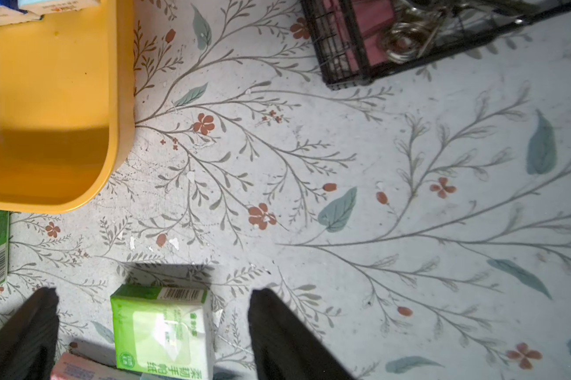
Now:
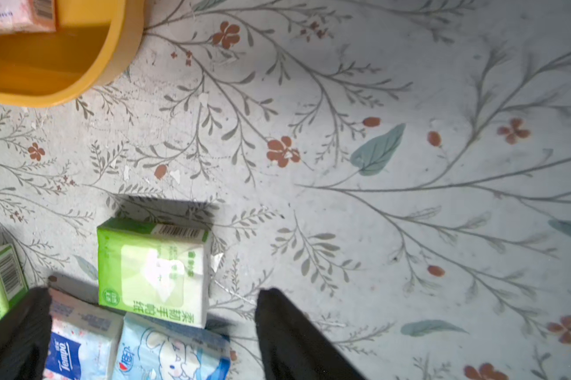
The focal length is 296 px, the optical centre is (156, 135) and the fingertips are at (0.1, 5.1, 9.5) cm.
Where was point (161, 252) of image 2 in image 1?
[166, 315]
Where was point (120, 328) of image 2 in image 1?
out of view
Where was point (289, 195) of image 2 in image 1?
[272, 254]
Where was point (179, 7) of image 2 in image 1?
[163, 104]
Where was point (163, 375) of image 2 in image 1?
out of view
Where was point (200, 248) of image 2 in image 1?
[199, 309]
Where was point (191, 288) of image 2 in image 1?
[196, 346]
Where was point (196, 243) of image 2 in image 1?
[196, 305]
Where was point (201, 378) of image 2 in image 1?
out of view
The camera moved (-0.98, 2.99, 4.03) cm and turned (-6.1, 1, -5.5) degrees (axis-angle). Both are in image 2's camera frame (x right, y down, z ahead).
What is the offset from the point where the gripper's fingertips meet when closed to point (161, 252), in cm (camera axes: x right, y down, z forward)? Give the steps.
In image 1: (166, 315)
Lens distortion: small, but non-square pixels can throw off triangulation
Estimated depth ≈ 18.4 cm
Right of the camera ≈ 0.3 cm
Down from the camera ≈ 6.8 cm
From the fingertips = (right, down, depth) - fingertips = (0.3, 6.8, 18.4) - (0.1, 5.1, 9.5) = (0.2, 1.7, 8.9) cm
Between the fingers? no
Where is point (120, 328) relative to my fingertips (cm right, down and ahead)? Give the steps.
In image 1: out of view, so can't triangulate
Estimated depth ≈ 21.9 cm
Right of the camera ≈ -2.7 cm
Down from the camera ≈ 13.4 cm
From the fingertips = (right, down, depth) - fingertips = (-2.7, 13.4, 21.9) - (0.1, 5.1, 9.5) = (-2.8, 8.3, 12.4) cm
Between the fingers? no
